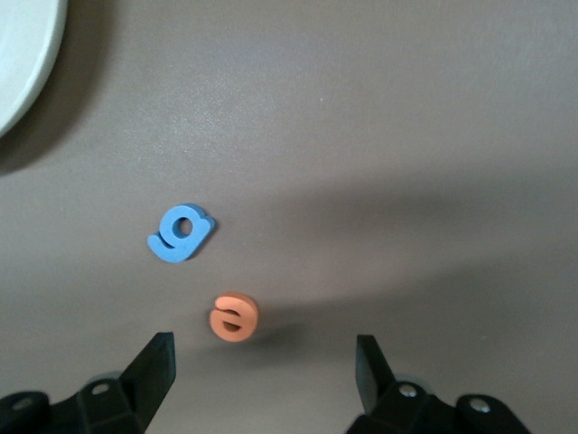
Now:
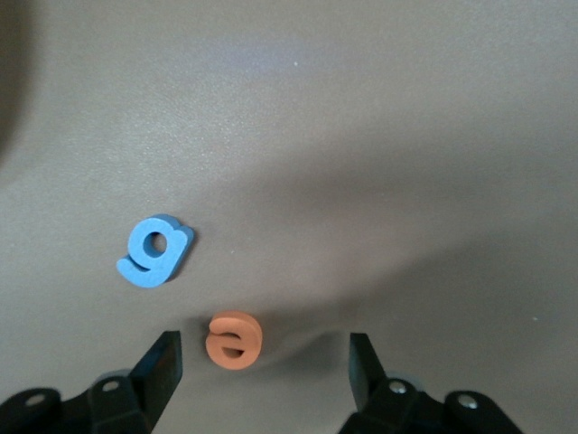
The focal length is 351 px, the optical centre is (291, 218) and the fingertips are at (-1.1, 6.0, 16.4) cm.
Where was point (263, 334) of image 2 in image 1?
[259, 315]
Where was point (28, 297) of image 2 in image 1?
[67, 254]
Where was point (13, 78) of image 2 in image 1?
[88, 73]
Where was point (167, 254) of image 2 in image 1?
[191, 237]
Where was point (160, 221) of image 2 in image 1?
[189, 209]
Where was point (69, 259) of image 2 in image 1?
[107, 227]
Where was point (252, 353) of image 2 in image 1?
[247, 330]
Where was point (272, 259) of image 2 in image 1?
[276, 254]
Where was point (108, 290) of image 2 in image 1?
[135, 259]
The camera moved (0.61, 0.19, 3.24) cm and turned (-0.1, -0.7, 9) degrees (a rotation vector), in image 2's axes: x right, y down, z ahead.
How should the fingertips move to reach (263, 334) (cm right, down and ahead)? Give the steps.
Same point in image 1: (259, 315)
Lens distortion: small
Without the rotation = (259, 315) rotated by (0.1, 0.7, -9) degrees = (279, 318)
Shift in x = 279 − 263 = 16 px
Pixels from centre = 279 − 291 = -12 px
Depth = (focal length × move right − pixels from centre × move ahead) ÷ shift = (351 × 0.61 − (-12) × 3.24) ÷ 16 = (214.11 − (-38.88)) ÷ 16 = 252.99 ÷ 16 = 15.8 cm
Right of the camera = (x − centre x) × depth ÷ focal length = (263 − 291) × 15.8 ÷ 351 = -1.3 cm
Down from the camera = (y − centre y) × depth ÷ focal length = (334 − 218) × 15.8 ÷ 351 = 5.2 cm
From the fingertips = (right, down, depth) − fingertips = (-1.3, 5.2, 15.8) − (-1.1, 6.0, 16.4) = (-0.2, -0.8, -0.6) cm
Between the fingers? yes
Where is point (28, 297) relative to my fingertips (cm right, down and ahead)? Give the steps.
Same point in image 1: (67, 254)
Lens distortion: small
Without the rotation = (67, 254) rotated by (0.1, 0.7, -9) degrees = (81, 287)
Shift in x = 81 − 28 = 53 px
Pixels from centre = 81 − 291 = -210 px
Depth = (focal length × move right − pixels from centre × move ahead) ÷ shift = (351 × 0.61 − (-210) × 3.24) ÷ 53 = (214.11 − (-680.4)) ÷ 53 = 894.51 ÷ 53 = 16.9 cm
Right of the camera = (x − centre x) × depth ÷ focal length = (28 − 291) × 16.9 ÷ 351 = -12.7 cm
Down from the camera = (y − centre y) × depth ÷ focal length = (297 − 218) × 16.9 ÷ 351 = 3.8 cm
From the fingertips = (right, down, depth) − fingertips = (-12.7, 3.8, 16.9) − (-1.1, 6.0, 16.4) = (-11.6, -2.2, 0.5) cm
Between the fingers? no
